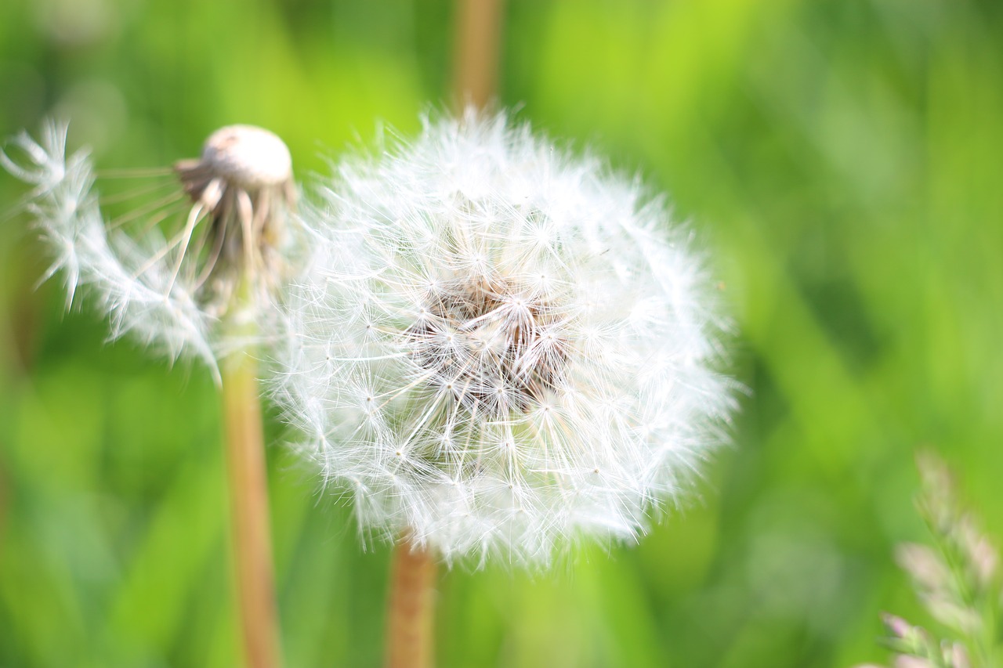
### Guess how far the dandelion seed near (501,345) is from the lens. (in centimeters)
12.5cm

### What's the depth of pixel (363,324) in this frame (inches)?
5.1in

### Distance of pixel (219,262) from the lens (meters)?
0.133m

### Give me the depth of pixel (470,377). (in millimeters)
124mm

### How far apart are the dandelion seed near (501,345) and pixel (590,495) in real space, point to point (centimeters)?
1.6cm

